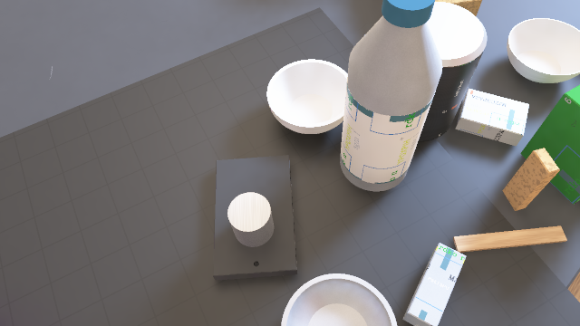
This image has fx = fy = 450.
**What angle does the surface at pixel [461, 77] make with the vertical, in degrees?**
1

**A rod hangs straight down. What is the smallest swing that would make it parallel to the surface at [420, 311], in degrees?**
90

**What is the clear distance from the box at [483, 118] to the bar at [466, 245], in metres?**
0.084

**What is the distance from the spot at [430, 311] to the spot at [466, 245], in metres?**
0.075

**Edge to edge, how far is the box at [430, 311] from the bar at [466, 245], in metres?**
0.009

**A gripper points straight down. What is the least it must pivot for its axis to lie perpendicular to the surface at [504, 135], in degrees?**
89

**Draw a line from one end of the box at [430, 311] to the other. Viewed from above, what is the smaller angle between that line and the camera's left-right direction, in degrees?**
59

